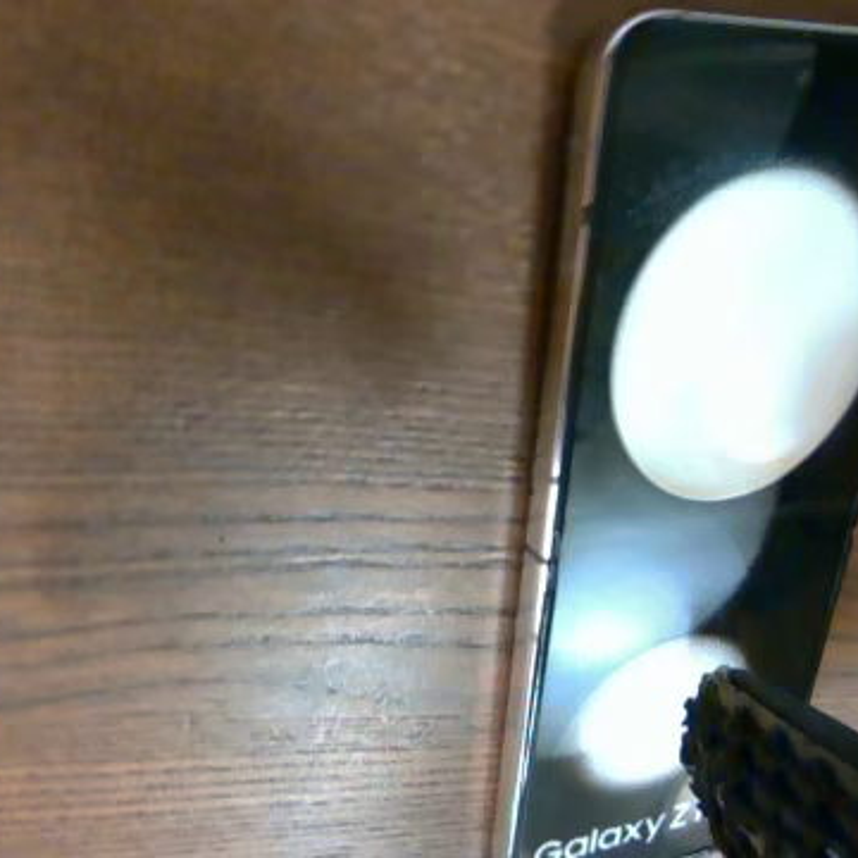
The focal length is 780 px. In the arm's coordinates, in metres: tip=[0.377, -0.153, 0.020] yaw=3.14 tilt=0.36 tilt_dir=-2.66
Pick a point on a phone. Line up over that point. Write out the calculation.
Phone: pixel (771, 129)
Going straight down, the gripper lands at: (277, 587)
Error right in the picture ≈ 0.075 m
Error up in the picture ≈ 0.070 m
Picture right, in the arm's axes = (cos(yaw), sin(yaw)) = (cos(3.14), sin(3.14)) = (-1.000, 0.002)
Picture up, in the arm's axes = (-sin(yaw), cos(yaw)) = (-0.002, -1.000)
Move = error right * picture right + error up * picture up = 0.075 * (-1.000, 0.002) + 0.070 * (-0.002, -1.000) = (-0.075, -0.070) m
Target = tip + move = (0.377, -0.153) + (-0.075, -0.070) = (0.302, -0.223) m
Length of the move = sqrt((-0.075)^2 + (-0.070)^2) = 0.103 m
Lined up already (within 0.02 m)? 0.103 >= 0.02, so no
